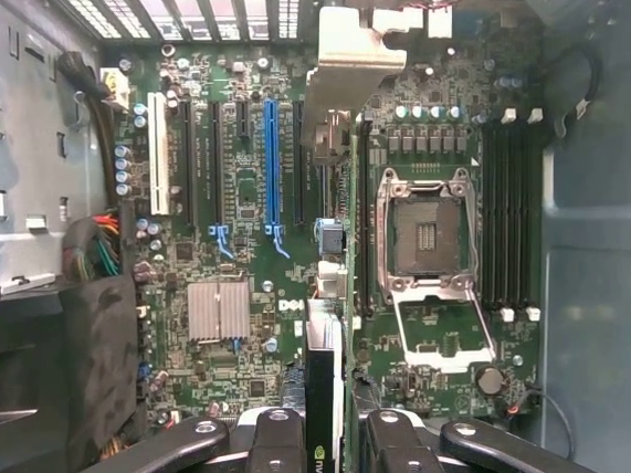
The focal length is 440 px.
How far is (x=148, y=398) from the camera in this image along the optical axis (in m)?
0.322

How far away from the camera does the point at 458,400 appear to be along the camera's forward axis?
0.341 m

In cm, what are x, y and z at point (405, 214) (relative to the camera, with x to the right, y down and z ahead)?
(6.7, -1.6, 33.0)

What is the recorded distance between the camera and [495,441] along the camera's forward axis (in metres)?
0.094

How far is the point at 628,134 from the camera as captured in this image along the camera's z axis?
0.846 feet

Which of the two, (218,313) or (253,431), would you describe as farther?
(218,313)

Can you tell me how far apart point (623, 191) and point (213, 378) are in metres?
0.301

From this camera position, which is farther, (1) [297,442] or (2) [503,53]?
(2) [503,53]

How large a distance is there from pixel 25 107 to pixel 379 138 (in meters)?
0.226

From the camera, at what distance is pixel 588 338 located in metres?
0.289

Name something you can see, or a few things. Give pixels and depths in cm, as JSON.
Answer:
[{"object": "green motherboard", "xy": [240, 200], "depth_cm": 32.4}]

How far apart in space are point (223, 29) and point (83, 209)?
0.154 m

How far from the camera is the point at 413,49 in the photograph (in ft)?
1.075

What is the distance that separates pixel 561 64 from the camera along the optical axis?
1.023ft

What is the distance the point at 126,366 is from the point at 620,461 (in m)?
0.311

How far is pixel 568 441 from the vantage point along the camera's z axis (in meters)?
0.307

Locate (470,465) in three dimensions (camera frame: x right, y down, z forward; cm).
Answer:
(3.3, 5.0, 9.3)

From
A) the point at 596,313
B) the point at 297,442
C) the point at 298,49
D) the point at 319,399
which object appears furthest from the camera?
the point at 298,49
